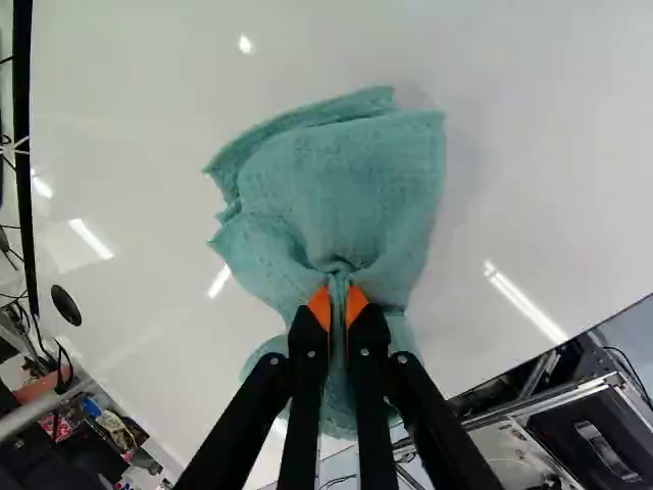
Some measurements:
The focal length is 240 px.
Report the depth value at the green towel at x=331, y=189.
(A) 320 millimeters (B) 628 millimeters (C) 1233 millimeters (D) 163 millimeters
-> D
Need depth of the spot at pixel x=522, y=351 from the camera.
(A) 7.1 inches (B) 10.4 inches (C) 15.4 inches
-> A
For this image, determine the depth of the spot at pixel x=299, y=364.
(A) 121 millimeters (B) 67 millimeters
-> A
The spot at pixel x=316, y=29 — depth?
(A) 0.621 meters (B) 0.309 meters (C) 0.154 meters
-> C
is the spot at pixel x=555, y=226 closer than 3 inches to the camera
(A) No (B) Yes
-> A
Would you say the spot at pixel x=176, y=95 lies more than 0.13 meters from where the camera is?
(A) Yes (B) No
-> A
